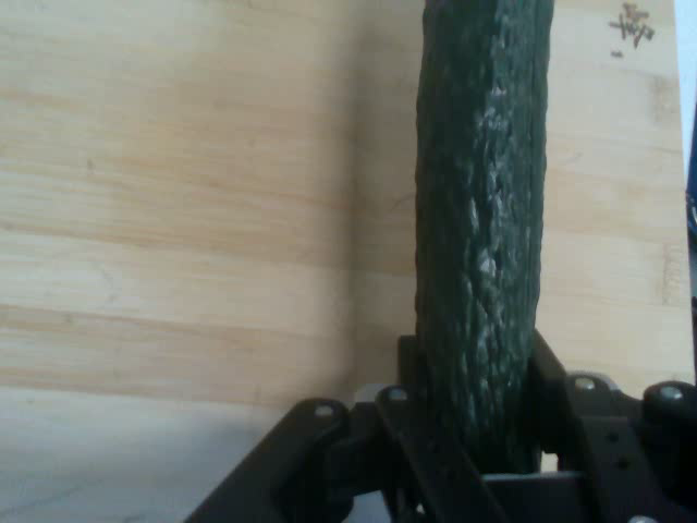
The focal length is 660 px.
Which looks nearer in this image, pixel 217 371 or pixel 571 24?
pixel 217 371

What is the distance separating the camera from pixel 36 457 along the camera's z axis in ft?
0.564

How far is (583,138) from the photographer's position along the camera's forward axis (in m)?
0.219

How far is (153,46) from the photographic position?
20.5 centimetres

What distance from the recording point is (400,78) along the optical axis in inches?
8.46

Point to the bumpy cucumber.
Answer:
[481,218]

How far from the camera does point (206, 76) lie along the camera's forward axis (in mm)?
205

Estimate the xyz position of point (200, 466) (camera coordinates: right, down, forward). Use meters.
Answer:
(-0.040, 0.055, 0.177)

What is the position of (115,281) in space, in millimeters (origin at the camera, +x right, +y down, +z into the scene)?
(-65, 6, 186)

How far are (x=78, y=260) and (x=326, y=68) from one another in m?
0.096

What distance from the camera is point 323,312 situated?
7.59 inches

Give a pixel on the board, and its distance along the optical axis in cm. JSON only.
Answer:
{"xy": [196, 218], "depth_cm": 19.4}

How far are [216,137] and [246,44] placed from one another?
34 mm

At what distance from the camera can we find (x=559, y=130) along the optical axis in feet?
0.716

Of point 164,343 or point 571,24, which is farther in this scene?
point 571,24

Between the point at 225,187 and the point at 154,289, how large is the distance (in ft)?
0.120

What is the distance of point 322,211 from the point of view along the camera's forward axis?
7.88 inches

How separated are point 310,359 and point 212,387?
1.11 inches
